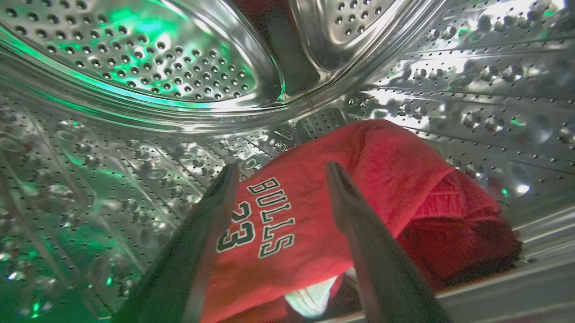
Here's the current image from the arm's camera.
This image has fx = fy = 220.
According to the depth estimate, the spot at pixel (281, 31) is 0.260 metres from the camera.
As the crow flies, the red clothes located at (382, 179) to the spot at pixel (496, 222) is 0.067 metres.
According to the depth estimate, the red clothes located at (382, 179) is 0.157 metres from the camera.
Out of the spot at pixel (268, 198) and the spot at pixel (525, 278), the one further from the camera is the spot at pixel (268, 198).
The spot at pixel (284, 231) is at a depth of 0.155 metres.
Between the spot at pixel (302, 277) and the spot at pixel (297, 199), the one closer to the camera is the spot at pixel (302, 277).
